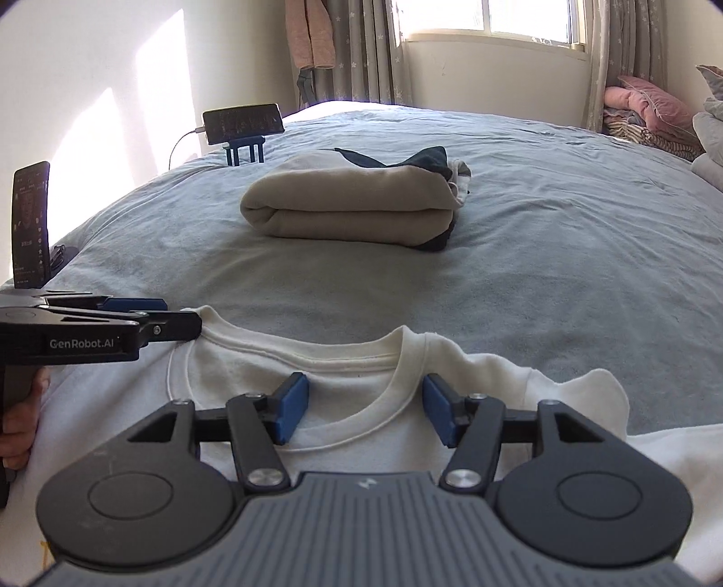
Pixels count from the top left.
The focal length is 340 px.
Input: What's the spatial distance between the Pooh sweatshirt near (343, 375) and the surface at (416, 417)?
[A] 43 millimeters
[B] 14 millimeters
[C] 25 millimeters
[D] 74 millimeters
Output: A
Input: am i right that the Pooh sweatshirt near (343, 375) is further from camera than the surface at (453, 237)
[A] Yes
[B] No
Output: B
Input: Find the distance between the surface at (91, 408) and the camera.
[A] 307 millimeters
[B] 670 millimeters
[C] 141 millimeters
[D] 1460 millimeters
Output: C
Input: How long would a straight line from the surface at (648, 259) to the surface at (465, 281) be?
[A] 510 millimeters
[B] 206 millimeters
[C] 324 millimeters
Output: B
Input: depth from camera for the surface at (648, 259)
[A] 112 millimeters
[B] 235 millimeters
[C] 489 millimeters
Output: B
